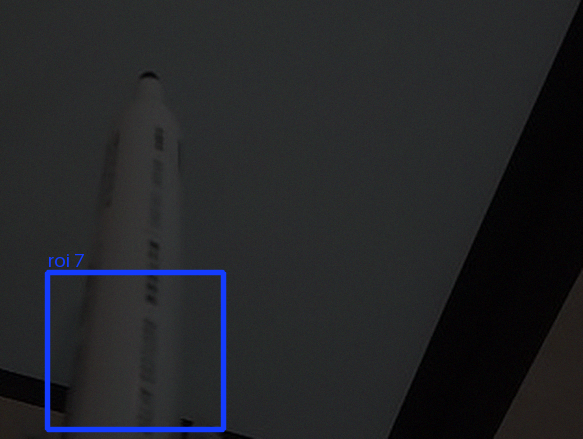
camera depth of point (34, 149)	13.6 inches.
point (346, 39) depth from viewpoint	12.2 inches.
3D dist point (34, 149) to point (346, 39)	5.4 inches.
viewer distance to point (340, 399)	15.8 inches.
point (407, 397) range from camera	15.6 inches.
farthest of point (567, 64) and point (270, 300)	Point (270, 300).
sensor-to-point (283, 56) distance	12.4 inches.
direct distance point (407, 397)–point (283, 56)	6.7 inches.
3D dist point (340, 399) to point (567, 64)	7.1 inches.
